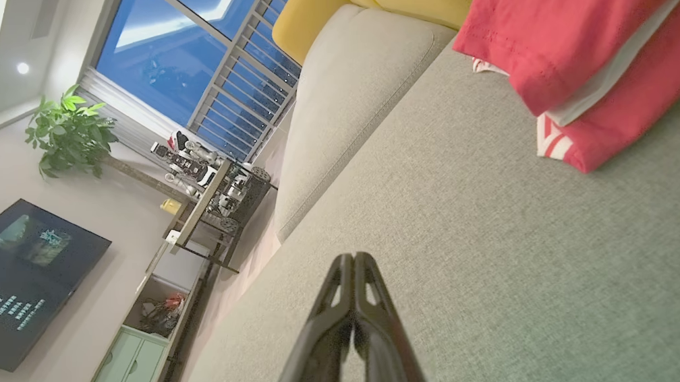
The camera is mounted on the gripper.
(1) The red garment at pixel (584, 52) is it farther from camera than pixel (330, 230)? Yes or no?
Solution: No
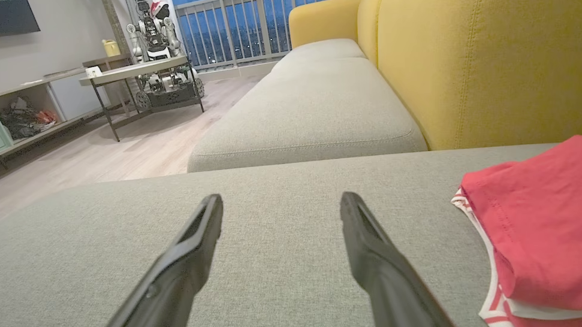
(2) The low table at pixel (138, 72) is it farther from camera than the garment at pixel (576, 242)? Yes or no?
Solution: Yes
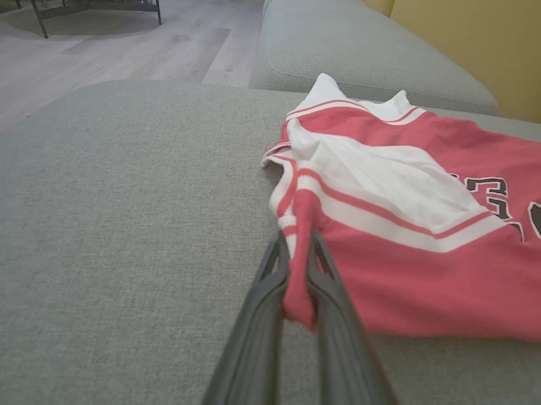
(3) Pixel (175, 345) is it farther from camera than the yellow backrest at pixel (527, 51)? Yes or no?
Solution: No
